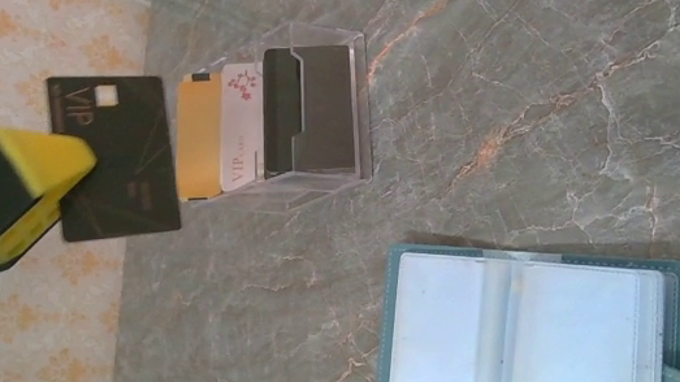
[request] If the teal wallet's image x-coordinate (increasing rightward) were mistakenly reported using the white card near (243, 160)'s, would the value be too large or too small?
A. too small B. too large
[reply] A
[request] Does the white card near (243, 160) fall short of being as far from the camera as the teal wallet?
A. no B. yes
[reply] A
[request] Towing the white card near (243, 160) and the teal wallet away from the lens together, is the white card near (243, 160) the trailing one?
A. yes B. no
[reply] B
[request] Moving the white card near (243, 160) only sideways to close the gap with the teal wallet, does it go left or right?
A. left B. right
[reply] B
